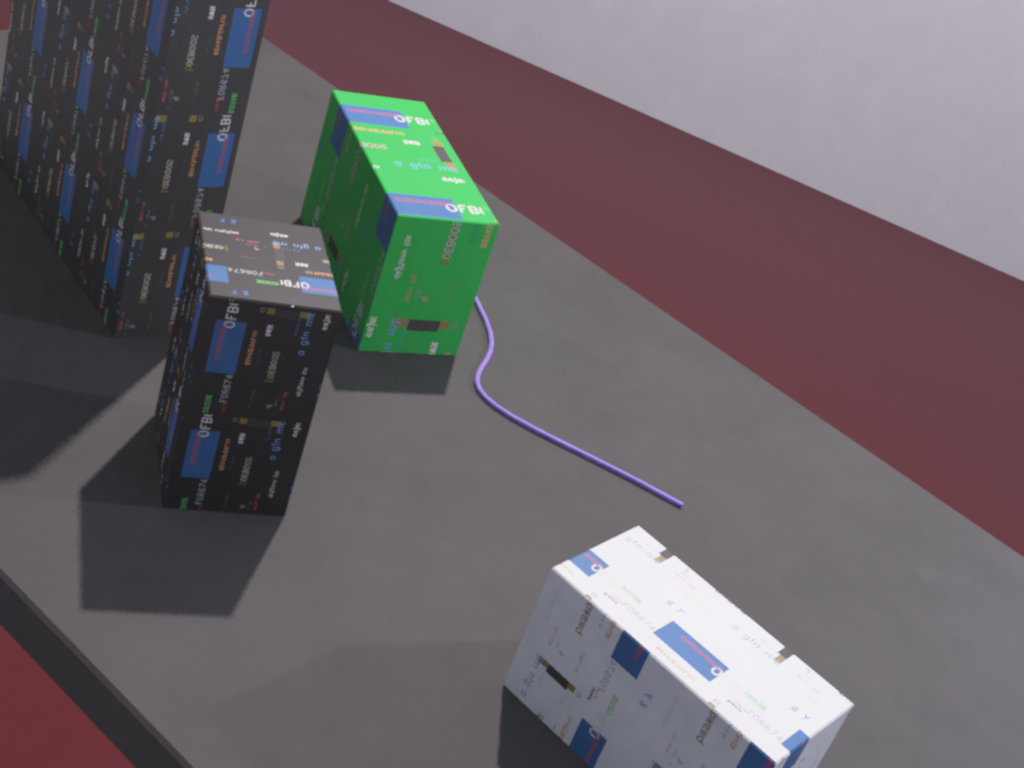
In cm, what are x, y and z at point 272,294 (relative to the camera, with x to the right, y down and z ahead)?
(-11.2, -4.2, 69.4)

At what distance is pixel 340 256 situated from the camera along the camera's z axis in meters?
0.951

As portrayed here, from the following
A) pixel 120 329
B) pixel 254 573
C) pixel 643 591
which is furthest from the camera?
pixel 120 329

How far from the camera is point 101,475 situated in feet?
2.467

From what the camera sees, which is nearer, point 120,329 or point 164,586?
point 164,586

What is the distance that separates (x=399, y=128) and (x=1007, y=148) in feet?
9.939

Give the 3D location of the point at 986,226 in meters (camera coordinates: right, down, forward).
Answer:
(1.202, -0.399, 3.769)

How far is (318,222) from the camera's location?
39.12 inches

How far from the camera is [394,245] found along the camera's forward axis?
87.6 centimetres

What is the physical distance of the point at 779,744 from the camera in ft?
2.047

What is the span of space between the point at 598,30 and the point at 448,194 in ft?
10.227

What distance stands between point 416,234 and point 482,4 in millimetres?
3243

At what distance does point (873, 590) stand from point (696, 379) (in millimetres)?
206

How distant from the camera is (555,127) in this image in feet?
12.126

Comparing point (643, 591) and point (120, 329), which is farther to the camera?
point (120, 329)

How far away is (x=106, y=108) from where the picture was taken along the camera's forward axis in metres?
0.823

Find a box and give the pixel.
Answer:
(397, 224)

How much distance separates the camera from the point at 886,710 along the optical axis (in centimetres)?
78.6
